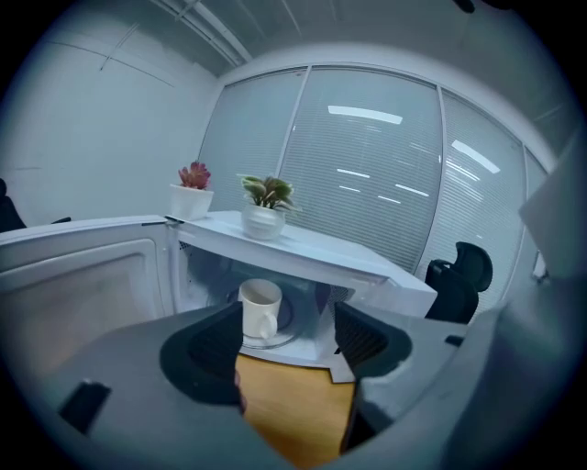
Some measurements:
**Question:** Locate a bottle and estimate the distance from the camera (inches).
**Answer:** No bottle in view, so I can't say.

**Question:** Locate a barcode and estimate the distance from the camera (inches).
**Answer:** I don't see a barcode.

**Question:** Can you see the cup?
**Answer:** Yes

